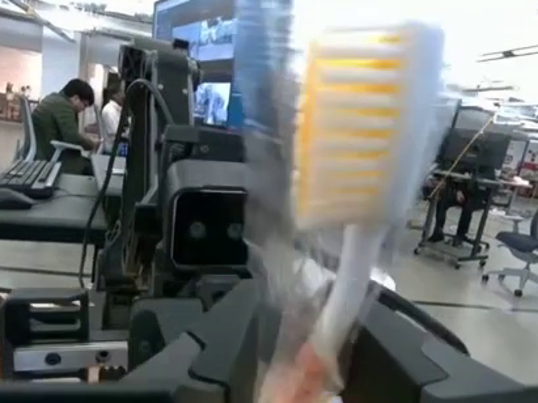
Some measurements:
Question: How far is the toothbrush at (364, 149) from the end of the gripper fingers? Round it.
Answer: 5 cm.

